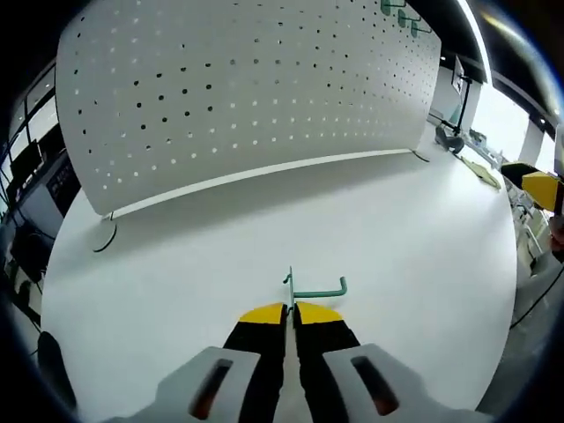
Need depth of the white pegboard mounting plate at <247, 88> from the camera. Roughly is fine. Spell it out. Seventeen centimetres
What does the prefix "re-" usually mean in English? It usually means "again" or "back", as in "rewrite" or "return".
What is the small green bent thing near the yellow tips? A pegboard hook
checking depth order, the white table at <379, 221> or the spot at pixel <365, 126> nearer the camera? The white table at <379, 221>
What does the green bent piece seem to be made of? It seems to be made of metal, perhaps with a green coating.
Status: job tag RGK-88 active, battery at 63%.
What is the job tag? RGK-88
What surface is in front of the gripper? A smooth white tabletop
is the spot at pixel <417, 287> behind the spot at pixel <195, 338> depth-wise
Answer yes or no. Yes
